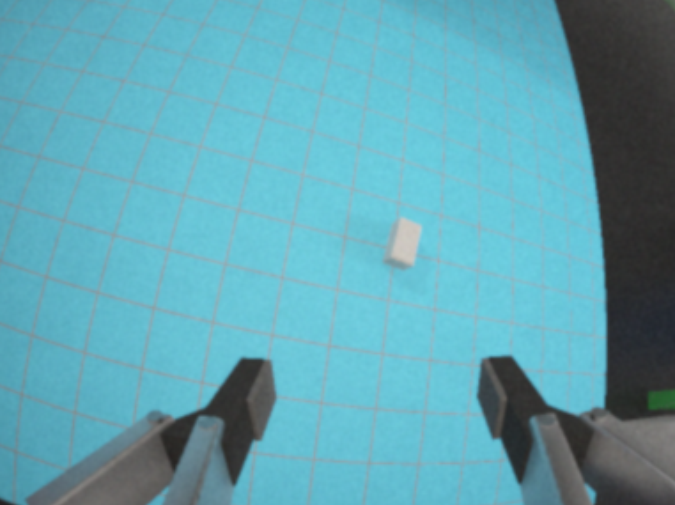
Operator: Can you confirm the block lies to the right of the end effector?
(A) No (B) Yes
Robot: (B)
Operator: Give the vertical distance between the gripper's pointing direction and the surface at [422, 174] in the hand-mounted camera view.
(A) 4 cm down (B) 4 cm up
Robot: (B)
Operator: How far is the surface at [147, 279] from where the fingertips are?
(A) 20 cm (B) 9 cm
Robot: (A)
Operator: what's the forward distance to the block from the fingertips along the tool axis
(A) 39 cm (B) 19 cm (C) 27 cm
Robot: (B)
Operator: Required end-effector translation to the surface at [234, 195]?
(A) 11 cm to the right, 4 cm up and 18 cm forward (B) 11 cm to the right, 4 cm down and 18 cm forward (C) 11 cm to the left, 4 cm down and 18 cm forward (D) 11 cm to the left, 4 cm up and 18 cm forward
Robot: (D)
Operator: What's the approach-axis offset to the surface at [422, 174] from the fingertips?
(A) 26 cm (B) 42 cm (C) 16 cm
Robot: (A)
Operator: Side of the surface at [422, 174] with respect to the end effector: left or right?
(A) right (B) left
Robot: (A)
